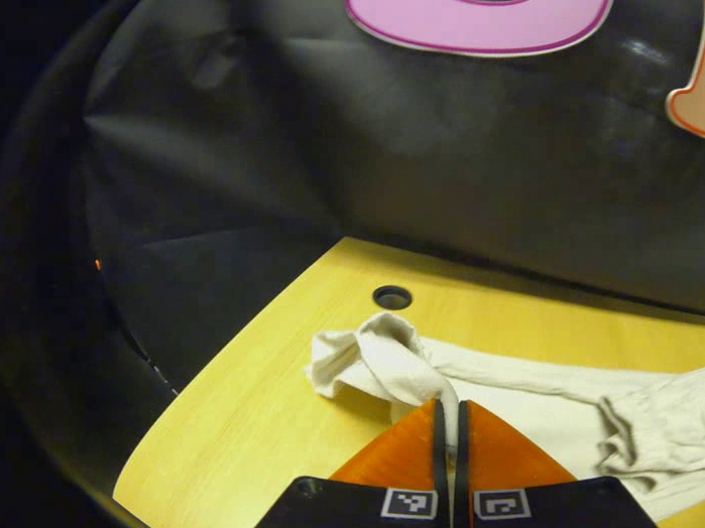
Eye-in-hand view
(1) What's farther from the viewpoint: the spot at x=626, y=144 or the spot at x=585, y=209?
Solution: The farther one is the spot at x=585, y=209.
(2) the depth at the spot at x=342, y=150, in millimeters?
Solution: Looks like 388 mm.
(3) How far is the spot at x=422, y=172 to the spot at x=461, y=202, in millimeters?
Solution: Straight line: 62 mm.
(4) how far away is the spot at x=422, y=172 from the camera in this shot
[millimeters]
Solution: About 361 mm from the camera.
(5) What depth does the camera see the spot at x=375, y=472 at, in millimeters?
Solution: That's 85 mm.
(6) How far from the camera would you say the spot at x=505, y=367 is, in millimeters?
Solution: I'd say 280 mm.
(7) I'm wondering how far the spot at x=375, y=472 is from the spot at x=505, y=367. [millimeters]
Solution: Somewhere around 248 mm.
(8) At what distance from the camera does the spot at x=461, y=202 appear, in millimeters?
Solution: Looks like 363 mm.
